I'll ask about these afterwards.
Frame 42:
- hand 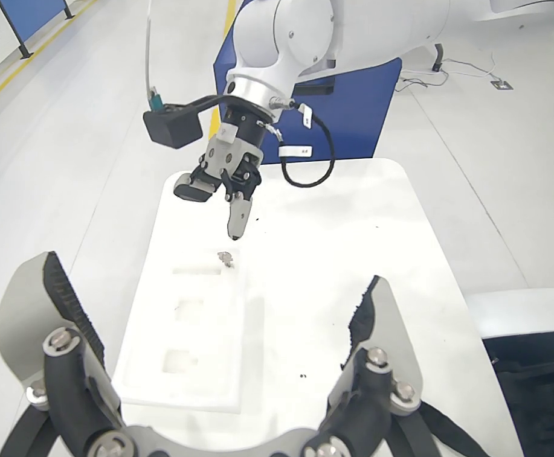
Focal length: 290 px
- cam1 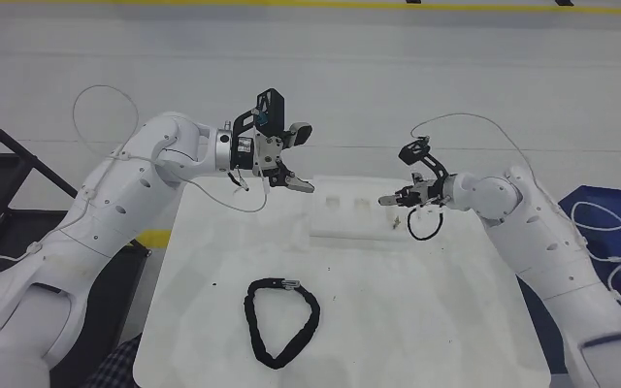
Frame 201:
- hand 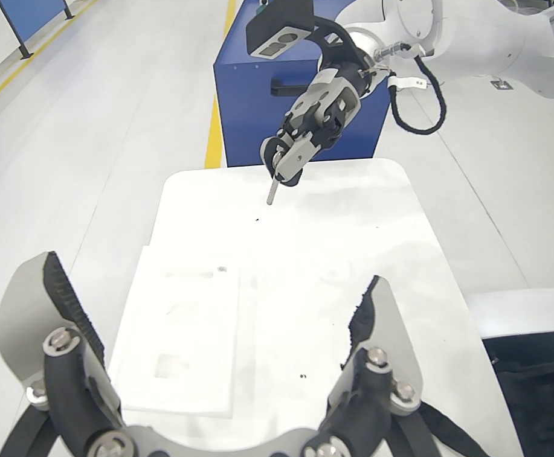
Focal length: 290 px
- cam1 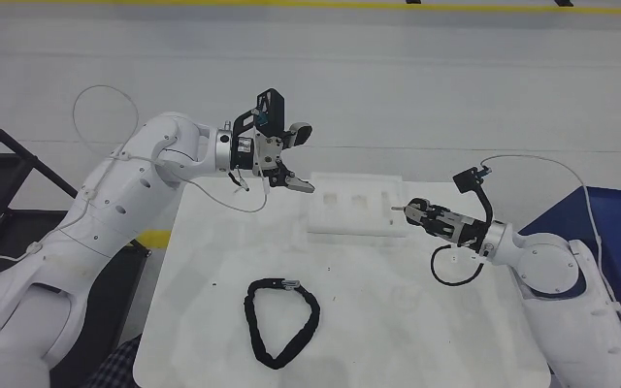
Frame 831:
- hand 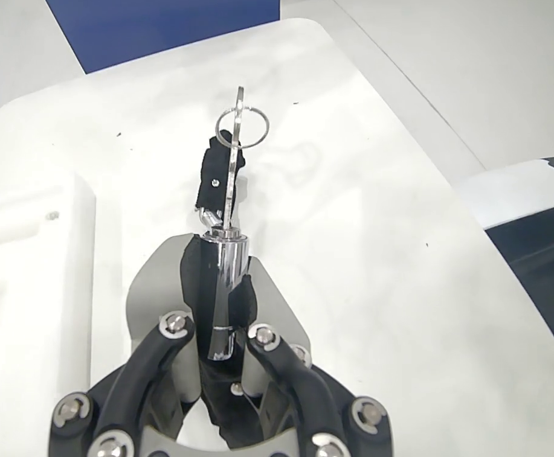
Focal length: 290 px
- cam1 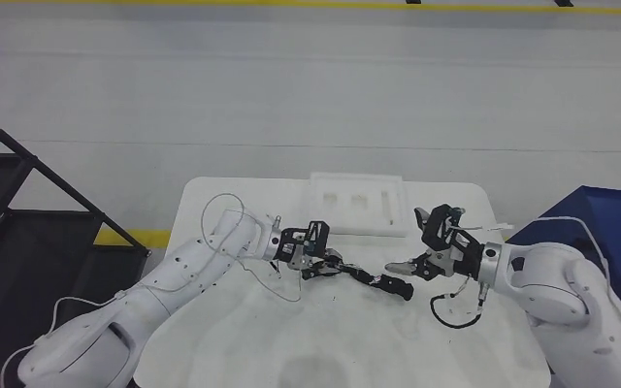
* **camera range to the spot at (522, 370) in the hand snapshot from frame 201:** 78 cm
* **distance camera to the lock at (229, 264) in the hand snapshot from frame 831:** 11 cm
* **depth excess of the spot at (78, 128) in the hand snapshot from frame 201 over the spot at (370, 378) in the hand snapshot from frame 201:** 199 cm
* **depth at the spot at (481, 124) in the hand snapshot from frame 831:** 134 cm
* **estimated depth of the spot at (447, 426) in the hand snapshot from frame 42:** 39 cm
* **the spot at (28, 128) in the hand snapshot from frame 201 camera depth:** 210 cm
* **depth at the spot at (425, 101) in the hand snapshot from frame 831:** 141 cm
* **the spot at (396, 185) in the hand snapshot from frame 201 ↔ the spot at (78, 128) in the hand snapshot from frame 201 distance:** 234 cm
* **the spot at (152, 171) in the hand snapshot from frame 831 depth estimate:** 36 cm
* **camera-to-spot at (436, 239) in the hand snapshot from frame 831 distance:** 31 cm
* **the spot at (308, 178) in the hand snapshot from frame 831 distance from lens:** 35 cm
